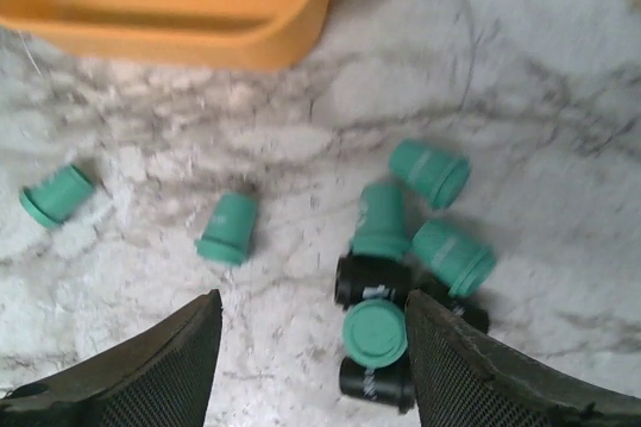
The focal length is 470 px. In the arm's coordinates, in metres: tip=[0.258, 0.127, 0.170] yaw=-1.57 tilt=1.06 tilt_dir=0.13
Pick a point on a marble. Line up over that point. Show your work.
Marble: at (527, 66)
Going straight down, the gripper lands at: (355, 315)
Error right in the image ≈ 0.106 m
Error up in the image ≈ 0.157 m
Image right, in the arm's axes = (cos(yaw), sin(yaw)) = (cos(-1.57), sin(-1.57)) = (0.001, -1.000)
Image up, in the arm's axes = (-sin(yaw), cos(yaw)) = (1.000, 0.001)
Move = error right × image right + error up × image up = 0.106 × (0.001, -1.000) + 0.157 × (1.000, 0.001) = (0.157, -0.106) m
Goal = tip + move = (0.258, 0.127) + (0.157, -0.106) = (0.415, 0.021) m
Distance to move = √(0.157² + (-0.106)²) = 0.189 m
Already lined up (within 0.02 m)? 0.189 ≥ 0.02, so no
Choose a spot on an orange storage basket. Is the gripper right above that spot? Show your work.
Orange storage basket: at (215, 14)
Going straight down, the gripper lands at: (355, 315)
Error right in the image ≈ -0.103 m
Error up in the image ≈ 0.217 m
Image right, in the arm's axes = (cos(yaw), sin(yaw)) = (cos(-1.57), sin(-1.57)) = (0.001, -1.000)
Image up, in the arm's axes = (-sin(yaw), cos(yaw)) = (1.000, 0.001)
Move = error right × image right + error up × image up = -0.103 × (0.001, -1.000) + 0.217 × (1.000, 0.001) = (0.217, 0.103) m
Goal = tip + move = (0.258, 0.127) + (0.217, 0.103) = (0.475, 0.230) m
Distance to move = √(0.217² + 0.103²) = 0.240 m
Lined up (within 0.02 m)? 0.240 ≥ 0.02, so no
